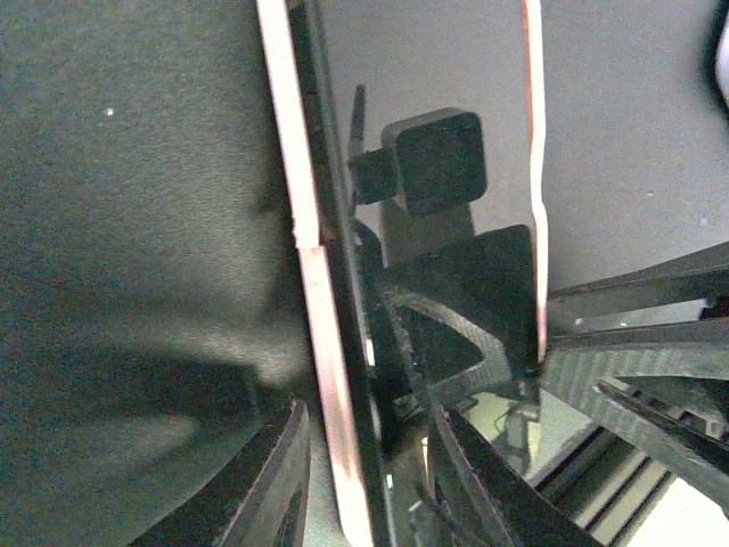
(1) What is the depth value of the spot at <248, 164>?
Solution: 8.9cm.
(2) For this image, determine the depth of the spot at <238, 429>.
Solution: The camera is 9.7cm from the spot at <238, 429>.
(3) Between the spot at <350, 491> and the spot at <49, 347>, which is nearer the lens?
Solution: That would be the spot at <49, 347>.
(4) How far back from the spot at <104, 359> is the spot at <344, 370> along the optical axis?
Solution: My estimate is 2.5cm.
(5) Camera-to-spot at <665, 24> range?
Solution: About 18.7cm from the camera.
